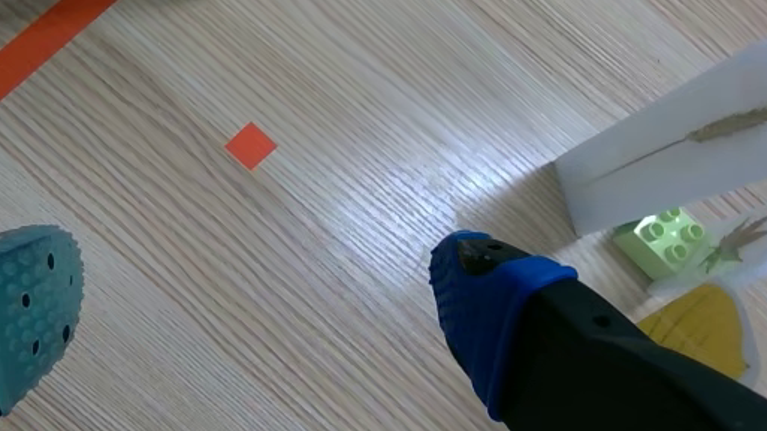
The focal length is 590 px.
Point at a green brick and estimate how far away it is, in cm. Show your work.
Position in the image: (658, 243)
Opposite edges: (637, 262), (684, 211)
Size in pixels = sqrt((684 - 637)^2 + (262 - 211)^2) = 69 px
Physical size ≈ 3.7 cm
Distance = focal length * physical size / size in pixels = 590 * 3.7 / 69 = 31.6 cm
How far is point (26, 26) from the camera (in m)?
0.30
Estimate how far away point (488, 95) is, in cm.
33.8
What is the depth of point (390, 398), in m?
0.30
